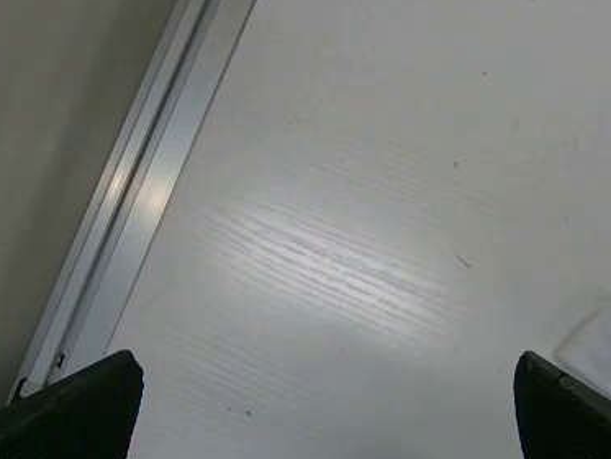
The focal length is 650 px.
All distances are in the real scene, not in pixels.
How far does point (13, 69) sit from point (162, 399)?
0.675 feet

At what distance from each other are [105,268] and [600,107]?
314 millimetres

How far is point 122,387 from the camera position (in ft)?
0.445

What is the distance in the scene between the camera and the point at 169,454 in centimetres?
37.1

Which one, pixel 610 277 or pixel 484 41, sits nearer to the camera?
pixel 610 277

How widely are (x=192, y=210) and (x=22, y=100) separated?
4.47 inches

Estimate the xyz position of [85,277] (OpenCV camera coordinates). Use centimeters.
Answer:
(-13.2, 3.0, 39.7)

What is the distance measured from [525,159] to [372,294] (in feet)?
0.401

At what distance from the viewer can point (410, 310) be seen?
37.4 centimetres

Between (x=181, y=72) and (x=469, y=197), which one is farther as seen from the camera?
(x=181, y=72)

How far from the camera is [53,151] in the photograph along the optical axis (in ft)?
1.311

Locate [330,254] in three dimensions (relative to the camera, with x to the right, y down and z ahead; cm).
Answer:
(1.5, 1.5, 38.2)

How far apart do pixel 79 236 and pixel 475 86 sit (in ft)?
0.844

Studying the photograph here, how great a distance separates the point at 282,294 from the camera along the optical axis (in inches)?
14.98

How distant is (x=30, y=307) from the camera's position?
0.399m

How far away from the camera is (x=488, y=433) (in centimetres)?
36.0

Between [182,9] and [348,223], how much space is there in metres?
0.170

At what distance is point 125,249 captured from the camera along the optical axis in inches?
15.45

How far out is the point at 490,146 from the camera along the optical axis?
386mm

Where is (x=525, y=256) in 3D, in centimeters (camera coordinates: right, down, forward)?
(13.0, 1.6, 37.4)

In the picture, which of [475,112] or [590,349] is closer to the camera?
[590,349]
